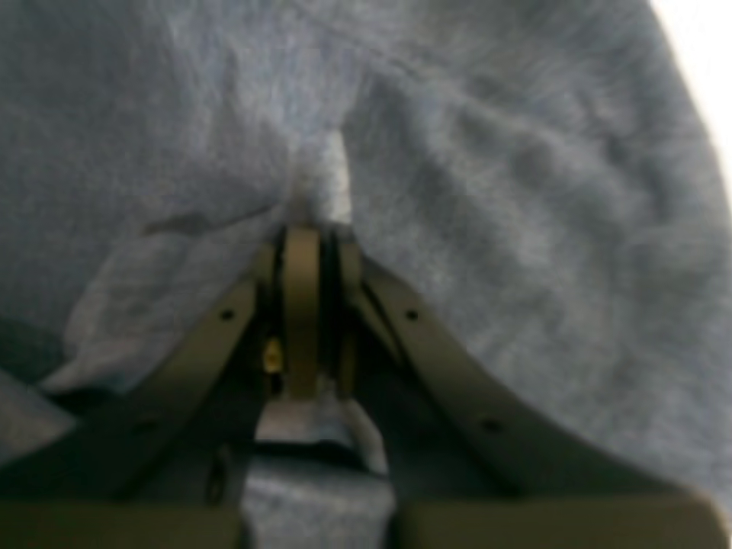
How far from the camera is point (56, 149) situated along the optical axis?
14.5 centimetres

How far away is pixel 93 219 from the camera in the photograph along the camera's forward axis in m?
0.142

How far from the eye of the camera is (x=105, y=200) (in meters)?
0.142

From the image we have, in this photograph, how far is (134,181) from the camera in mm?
140
